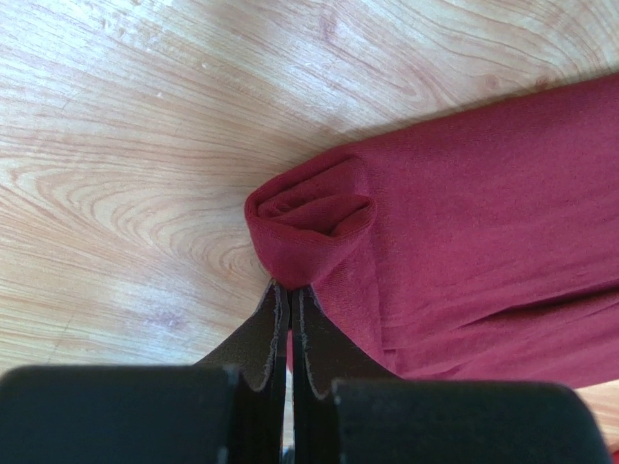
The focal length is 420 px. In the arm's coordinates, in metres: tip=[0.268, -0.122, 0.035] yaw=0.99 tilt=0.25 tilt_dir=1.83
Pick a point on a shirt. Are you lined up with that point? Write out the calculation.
Shirt: pixel (311, 227)
Going straight down, the gripper lands at: (280, 240)
Offset right in the image ≈ 0.010 m
Offset up in the image ≈ 0.015 m
Image right, in the arm's axes = (cos(yaw), sin(yaw)) = (cos(0.99), sin(0.99)) = (0.549, 0.836)
Image up, in the arm's axes = (-sin(yaw), cos(yaw)) = (-0.836, 0.549)
Move = offset right × image right + offset up × image up = 0.010 × (0.549, 0.836) + 0.015 × (-0.836, 0.549) = (-0.007, 0.017) m
New position = tip + move = (0.268, -0.122) + (-0.007, 0.017) = (0.261, -0.105) m
Distance to move = √((-0.007)² + 0.017²) = 0.018 m
Lined up (within 0.02 m)? 0.018 < 0.02, so yes
